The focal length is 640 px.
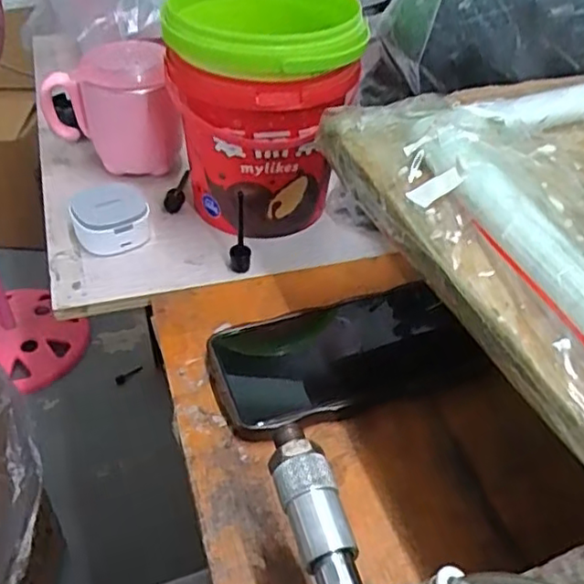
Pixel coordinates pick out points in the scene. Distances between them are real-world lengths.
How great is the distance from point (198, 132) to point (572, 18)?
24.7cm

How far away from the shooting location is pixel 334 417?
0.357 m

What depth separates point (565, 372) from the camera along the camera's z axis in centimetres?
21.3

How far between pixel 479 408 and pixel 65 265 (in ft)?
0.984

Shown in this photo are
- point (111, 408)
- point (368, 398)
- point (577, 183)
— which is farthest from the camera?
point (111, 408)

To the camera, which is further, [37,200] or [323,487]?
[37,200]

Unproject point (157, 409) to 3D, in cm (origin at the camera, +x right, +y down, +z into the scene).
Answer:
(-26.5, 23.3, 124.3)

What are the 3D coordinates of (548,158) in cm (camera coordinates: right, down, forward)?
(12.1, -6.3, 30.6)

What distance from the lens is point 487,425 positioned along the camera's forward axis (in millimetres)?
361

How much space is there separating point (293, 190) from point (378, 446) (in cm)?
20.1

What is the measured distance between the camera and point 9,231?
4.711 feet

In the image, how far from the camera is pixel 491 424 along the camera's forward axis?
0.361m

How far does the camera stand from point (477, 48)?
0.396 metres

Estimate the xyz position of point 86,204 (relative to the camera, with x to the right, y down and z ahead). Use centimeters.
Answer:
(-15.1, -6.4, 46.6)

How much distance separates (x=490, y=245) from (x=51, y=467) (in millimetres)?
1137

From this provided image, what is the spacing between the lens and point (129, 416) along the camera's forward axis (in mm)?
1239

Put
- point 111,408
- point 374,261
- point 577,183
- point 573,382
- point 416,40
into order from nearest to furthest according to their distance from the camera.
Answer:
point 573,382 → point 577,183 → point 416,40 → point 374,261 → point 111,408

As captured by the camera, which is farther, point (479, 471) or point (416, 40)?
point (416, 40)

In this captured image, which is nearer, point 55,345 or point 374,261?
point 374,261

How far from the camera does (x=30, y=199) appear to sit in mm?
1299

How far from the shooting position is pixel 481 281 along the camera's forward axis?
0.251 metres

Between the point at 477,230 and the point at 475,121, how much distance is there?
0.252ft

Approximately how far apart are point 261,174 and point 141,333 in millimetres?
995
